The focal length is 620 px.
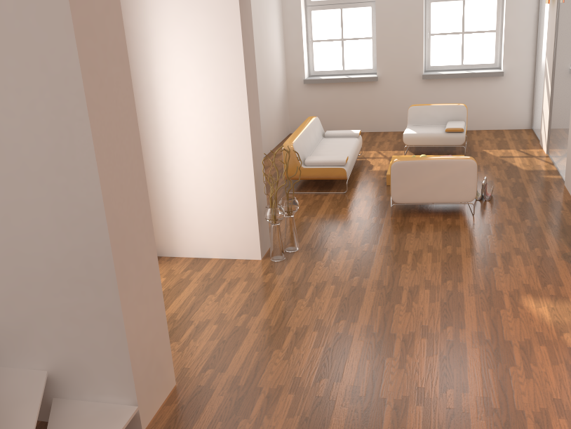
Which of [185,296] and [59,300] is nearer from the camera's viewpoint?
[59,300]

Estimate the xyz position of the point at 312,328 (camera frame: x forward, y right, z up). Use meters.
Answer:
(4.74, 0.21, -0.87)

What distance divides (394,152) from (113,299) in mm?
7068

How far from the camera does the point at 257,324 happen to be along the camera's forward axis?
486cm

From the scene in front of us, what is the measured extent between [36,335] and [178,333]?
1346 mm

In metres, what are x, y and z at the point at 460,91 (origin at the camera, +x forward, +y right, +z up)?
(10.81, 3.03, 2.13)

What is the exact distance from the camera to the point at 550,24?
29.3ft

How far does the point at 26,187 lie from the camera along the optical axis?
3319mm

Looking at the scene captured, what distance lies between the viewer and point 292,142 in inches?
315

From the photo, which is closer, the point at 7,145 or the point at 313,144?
the point at 7,145

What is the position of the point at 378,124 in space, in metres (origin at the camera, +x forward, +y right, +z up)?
(11.34, 1.69, 1.63)

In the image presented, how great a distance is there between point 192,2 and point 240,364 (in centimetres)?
311

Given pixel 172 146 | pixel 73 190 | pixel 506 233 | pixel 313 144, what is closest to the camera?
pixel 73 190

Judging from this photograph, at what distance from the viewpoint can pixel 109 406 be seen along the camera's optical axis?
12.0 ft

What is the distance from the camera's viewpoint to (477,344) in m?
4.38

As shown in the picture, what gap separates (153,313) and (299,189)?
466 cm

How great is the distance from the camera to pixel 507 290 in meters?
5.13

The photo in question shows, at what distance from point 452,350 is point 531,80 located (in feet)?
24.8

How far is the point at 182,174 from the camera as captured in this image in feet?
19.6

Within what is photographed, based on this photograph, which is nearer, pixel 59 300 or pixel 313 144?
pixel 59 300

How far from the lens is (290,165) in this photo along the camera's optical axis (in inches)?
314

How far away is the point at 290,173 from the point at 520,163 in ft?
10.9

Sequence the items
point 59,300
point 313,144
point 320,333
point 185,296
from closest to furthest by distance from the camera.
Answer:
point 59,300, point 320,333, point 185,296, point 313,144
